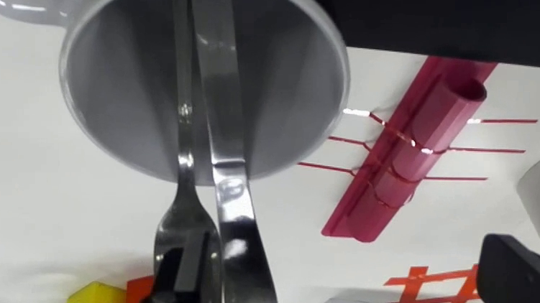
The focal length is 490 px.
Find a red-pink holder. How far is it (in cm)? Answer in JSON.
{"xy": [405, 154], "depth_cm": 31.4}
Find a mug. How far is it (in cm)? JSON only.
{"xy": [110, 75], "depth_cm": 16.6}
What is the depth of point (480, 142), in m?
0.343
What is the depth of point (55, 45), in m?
0.254
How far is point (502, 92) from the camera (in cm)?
30.4
